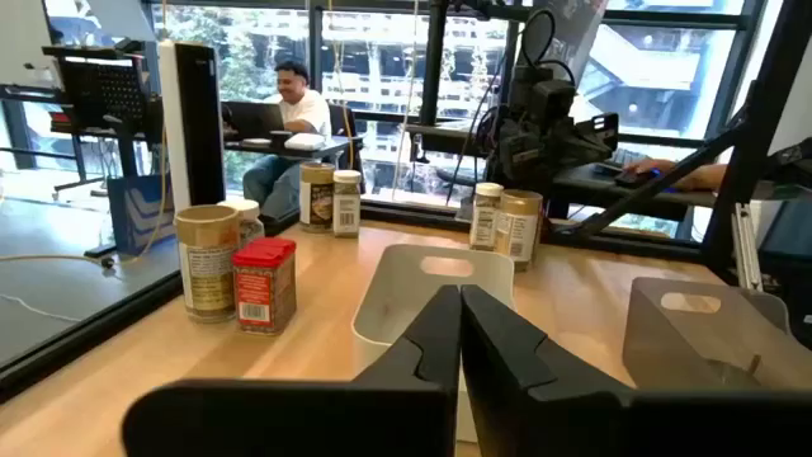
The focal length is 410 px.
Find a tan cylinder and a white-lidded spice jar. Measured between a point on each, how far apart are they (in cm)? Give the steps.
Tan cylinder: pixel (207, 222), depth ≈ 38.9 cm
White-lidded spice jar: pixel (489, 189), depth ≈ 63.9 cm
Difference in the image plane ≈ 32.1 cm
Depth difference = 63.9 - 38.9 = 25.0 cm
Straight-line distance = √(difference in the image plane² + depth difference²) = √(32.1² + 25.0²) = 40.7 cm
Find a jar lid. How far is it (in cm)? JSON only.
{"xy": [348, 177], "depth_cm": 66.7}
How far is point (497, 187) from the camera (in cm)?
63.6
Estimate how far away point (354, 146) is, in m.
2.720
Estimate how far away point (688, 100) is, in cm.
322.2
